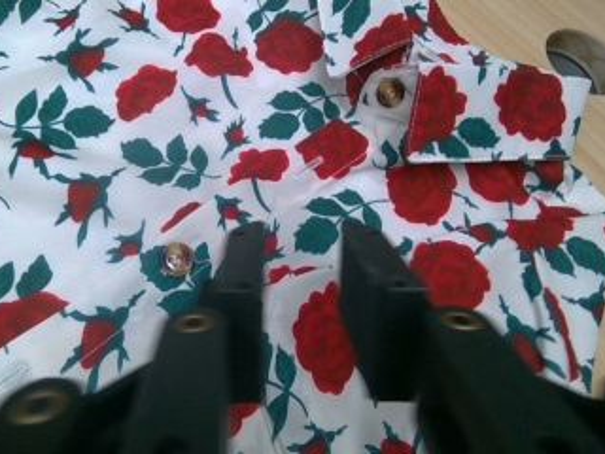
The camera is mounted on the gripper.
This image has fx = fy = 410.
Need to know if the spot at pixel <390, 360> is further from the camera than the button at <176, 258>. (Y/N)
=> N
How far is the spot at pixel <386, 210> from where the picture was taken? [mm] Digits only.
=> 189
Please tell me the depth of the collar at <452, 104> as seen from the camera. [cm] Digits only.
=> 18.3
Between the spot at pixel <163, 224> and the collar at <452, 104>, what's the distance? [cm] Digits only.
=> 13.3
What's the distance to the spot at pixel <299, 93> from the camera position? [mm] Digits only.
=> 201
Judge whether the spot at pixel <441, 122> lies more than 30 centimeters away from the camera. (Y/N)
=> N
